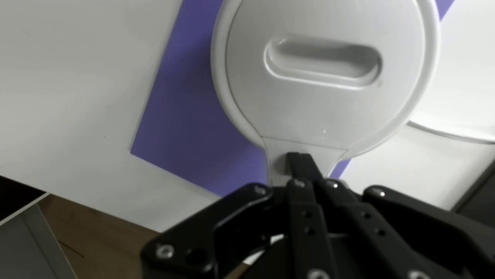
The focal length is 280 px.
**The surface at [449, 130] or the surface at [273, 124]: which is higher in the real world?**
the surface at [273, 124]

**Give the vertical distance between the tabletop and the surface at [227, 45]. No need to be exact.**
approximately 18cm

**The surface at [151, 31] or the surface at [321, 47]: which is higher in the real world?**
the surface at [321, 47]

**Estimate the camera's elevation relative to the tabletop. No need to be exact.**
approximately 34cm

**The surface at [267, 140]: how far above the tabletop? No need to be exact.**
approximately 18cm

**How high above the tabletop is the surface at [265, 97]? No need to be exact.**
approximately 18cm

